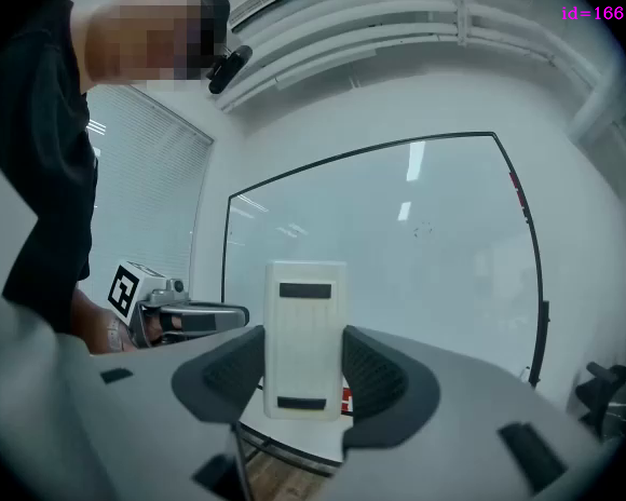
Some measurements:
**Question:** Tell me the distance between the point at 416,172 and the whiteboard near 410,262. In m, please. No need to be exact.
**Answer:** 0.29

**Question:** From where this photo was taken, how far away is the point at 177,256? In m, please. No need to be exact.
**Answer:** 0.86

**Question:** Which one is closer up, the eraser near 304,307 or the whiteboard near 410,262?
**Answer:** eraser

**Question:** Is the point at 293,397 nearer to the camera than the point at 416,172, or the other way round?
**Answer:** point at 293,397

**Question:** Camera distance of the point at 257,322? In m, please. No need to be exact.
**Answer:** 0.63

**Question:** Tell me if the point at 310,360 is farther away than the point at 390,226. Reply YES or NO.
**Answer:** NO

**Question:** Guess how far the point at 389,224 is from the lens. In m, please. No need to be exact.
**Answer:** 0.47

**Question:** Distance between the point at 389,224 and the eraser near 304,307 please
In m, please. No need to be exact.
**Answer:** 0.45

